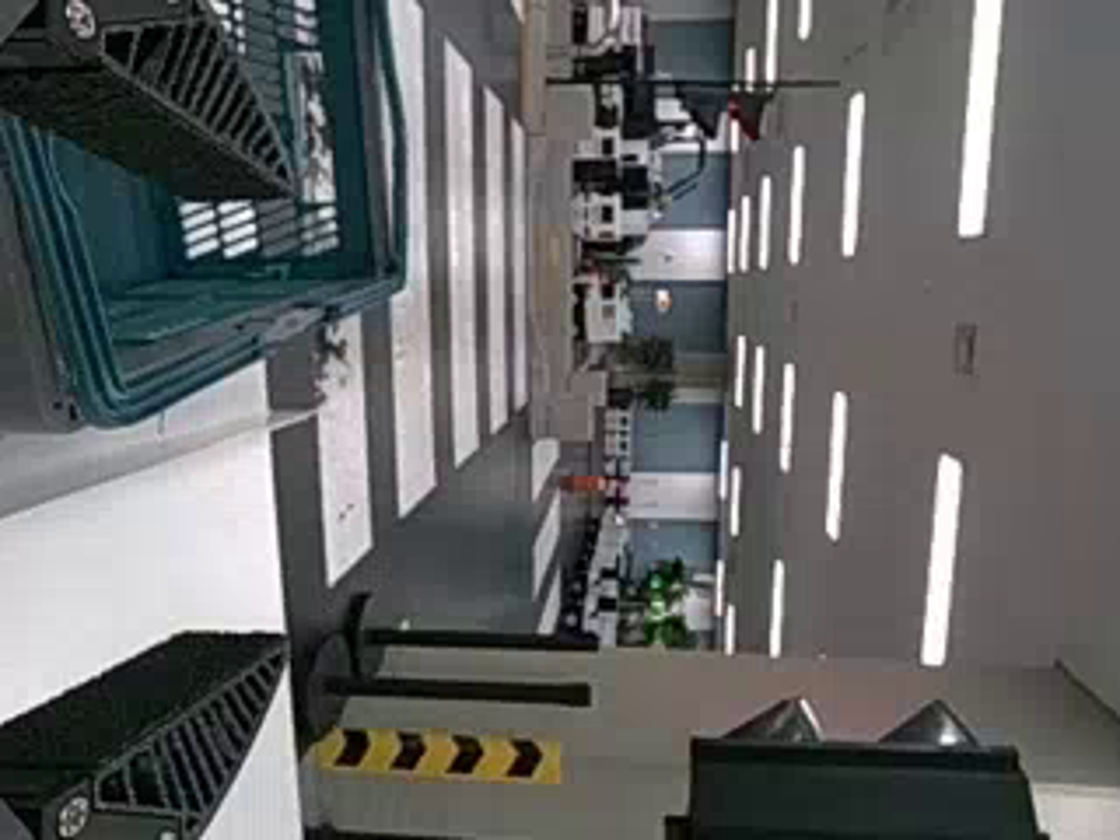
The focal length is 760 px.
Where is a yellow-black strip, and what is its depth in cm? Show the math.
Position in the image: (355, 750)
Opposite edges: (313, 749), (561, 762)
Apparent span = sqrt((561 - 313)**2 + (762 - 749)**2) = 248 px
Physical span ~ 81.4 cm
Depth = focal length * physical span / apparent span = 760 * 81.4 / 248 = 249.5 cm
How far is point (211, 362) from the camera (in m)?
0.274
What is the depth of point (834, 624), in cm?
636.2
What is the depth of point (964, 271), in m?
3.969
